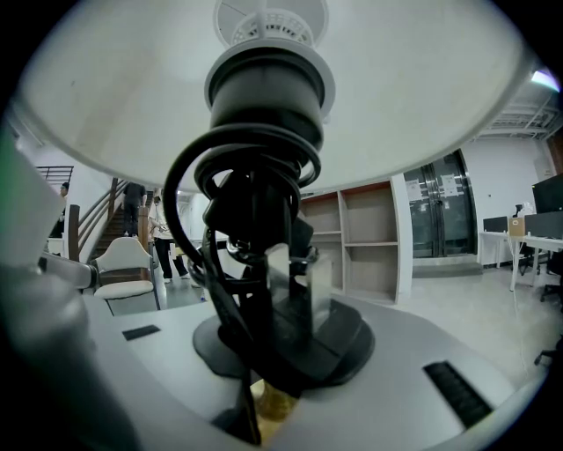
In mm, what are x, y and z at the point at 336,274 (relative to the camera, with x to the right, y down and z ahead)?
(318, 301, 741)

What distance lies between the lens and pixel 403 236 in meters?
0.445

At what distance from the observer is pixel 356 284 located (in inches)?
25.73

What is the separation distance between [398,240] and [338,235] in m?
0.337

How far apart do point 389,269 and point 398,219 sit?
0.278 metres

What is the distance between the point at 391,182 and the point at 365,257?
1.297 feet

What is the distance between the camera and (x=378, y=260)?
586 millimetres

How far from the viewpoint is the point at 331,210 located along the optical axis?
2.546 ft

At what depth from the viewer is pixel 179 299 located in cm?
128.4

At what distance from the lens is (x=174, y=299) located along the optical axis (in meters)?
1.275

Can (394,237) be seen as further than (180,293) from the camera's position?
No

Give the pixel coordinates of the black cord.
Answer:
[170,203]

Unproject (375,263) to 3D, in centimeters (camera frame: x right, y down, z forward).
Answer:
(47.6, 20.5, 59.7)

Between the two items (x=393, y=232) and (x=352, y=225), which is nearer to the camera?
(x=393, y=232)

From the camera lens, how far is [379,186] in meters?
0.538

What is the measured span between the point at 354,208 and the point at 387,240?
246mm

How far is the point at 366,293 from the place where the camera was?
1.879ft

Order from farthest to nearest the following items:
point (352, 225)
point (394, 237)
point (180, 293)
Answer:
point (180, 293) → point (352, 225) → point (394, 237)
